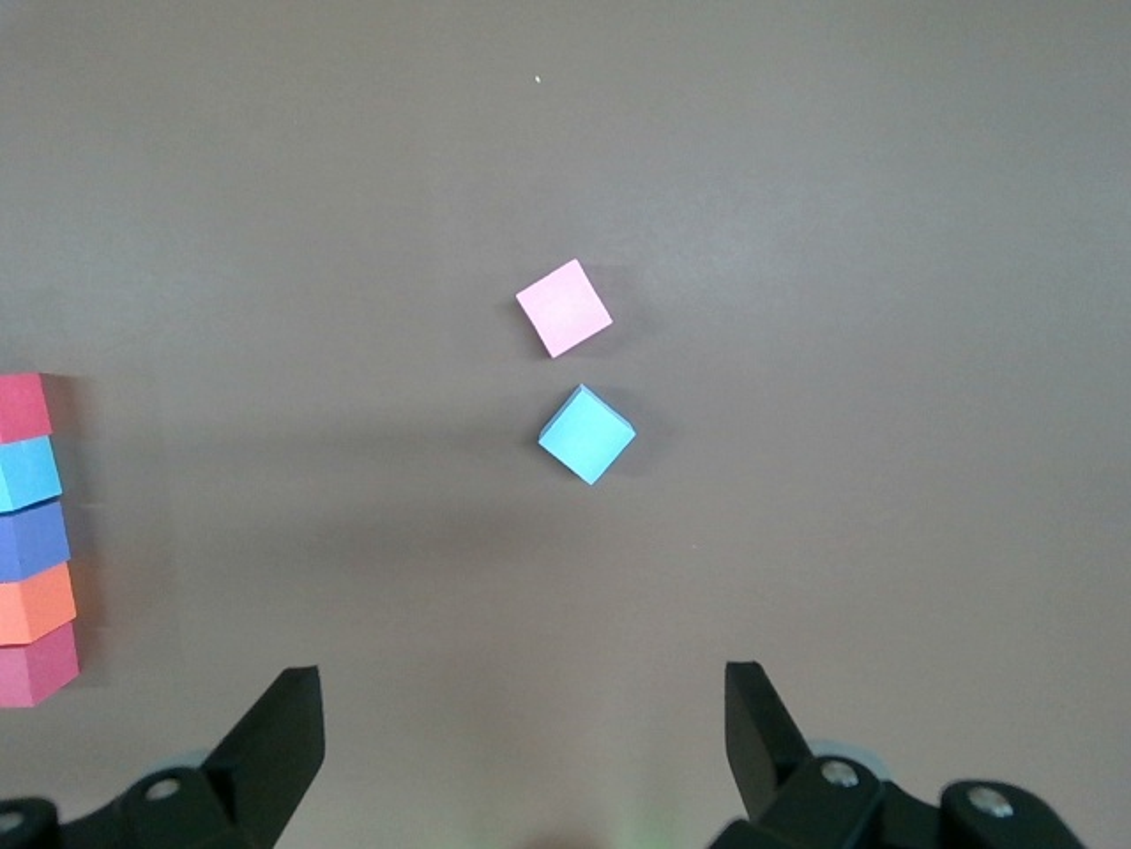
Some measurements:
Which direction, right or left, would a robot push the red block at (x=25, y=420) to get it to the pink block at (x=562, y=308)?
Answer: right
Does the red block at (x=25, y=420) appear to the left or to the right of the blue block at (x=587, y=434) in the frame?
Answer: left
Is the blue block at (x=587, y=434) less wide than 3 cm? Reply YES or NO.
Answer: NO
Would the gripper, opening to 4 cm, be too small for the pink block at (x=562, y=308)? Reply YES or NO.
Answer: YES
